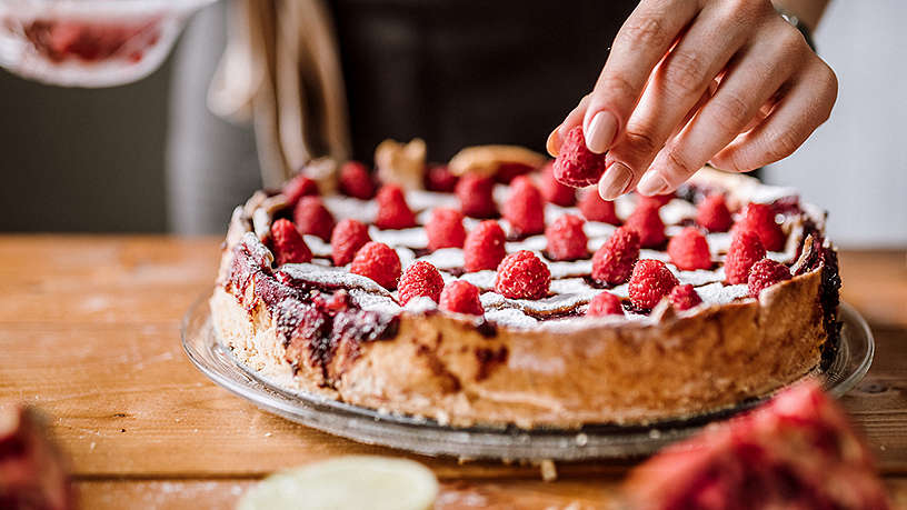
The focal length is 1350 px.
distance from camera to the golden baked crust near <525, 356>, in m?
0.546 m
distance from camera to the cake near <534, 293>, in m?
0.631 m
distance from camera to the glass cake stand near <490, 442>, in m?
0.534 m
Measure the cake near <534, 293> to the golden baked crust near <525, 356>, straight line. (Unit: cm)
8.8 cm
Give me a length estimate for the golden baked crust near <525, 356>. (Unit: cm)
24.5 cm
